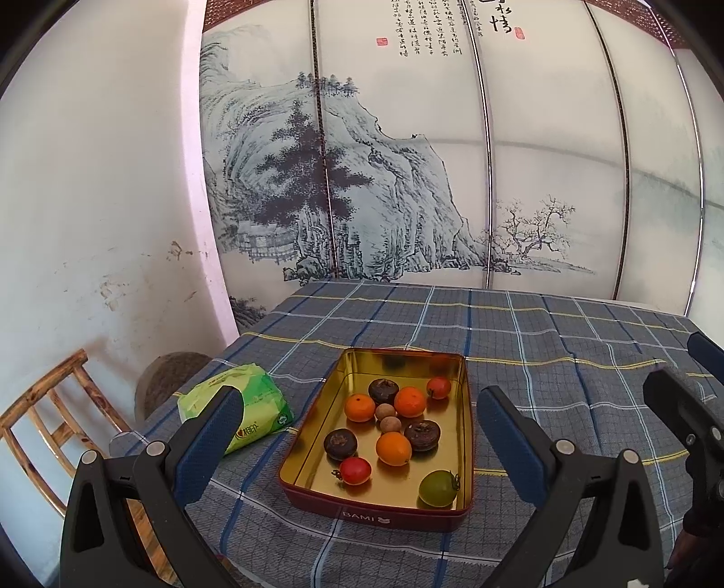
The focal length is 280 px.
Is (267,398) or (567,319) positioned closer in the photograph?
(267,398)

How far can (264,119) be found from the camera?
73.1cm

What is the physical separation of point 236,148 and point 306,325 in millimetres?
704

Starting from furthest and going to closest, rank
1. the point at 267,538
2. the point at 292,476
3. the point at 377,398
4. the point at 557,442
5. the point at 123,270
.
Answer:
1. the point at 123,270
2. the point at 377,398
3. the point at 292,476
4. the point at 267,538
5. the point at 557,442

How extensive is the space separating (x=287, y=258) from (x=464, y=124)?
72.9 centimetres

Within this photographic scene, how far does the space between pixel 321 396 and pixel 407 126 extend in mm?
749

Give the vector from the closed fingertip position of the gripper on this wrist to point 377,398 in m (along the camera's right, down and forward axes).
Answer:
(0.022, 0.085, 0.224)

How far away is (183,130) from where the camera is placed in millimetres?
775

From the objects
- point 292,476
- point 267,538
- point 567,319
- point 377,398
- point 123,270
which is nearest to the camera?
point 267,538

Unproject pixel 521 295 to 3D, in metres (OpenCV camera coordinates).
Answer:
(0.435, -0.032, 0.663)

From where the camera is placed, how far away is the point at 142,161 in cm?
65.0

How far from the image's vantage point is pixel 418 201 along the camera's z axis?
0.775 meters

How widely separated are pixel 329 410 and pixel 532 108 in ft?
3.069

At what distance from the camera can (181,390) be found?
1.293 feet

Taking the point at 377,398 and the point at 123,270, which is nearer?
the point at 377,398

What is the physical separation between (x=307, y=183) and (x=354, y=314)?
0.471 metres

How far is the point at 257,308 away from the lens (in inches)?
42.14

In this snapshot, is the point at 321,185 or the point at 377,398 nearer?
the point at 377,398

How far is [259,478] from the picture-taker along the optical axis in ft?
0.801

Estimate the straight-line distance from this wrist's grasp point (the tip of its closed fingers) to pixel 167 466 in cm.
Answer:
9.4

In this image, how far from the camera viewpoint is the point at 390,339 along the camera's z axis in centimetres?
51.9

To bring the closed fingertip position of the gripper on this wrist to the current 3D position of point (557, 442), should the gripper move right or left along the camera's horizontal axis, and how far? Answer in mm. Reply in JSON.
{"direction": "right", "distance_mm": 63}

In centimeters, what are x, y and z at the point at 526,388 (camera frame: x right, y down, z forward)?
(24.8, 12.1, 34.9)

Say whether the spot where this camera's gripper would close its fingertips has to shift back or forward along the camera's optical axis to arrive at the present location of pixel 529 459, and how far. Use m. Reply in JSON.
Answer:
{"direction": "back", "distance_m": 0.066}

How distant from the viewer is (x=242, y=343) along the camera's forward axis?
53.6 centimetres

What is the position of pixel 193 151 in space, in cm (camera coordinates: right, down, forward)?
(-64.9, -60.6, 81.6)

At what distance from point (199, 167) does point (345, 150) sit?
0.585m
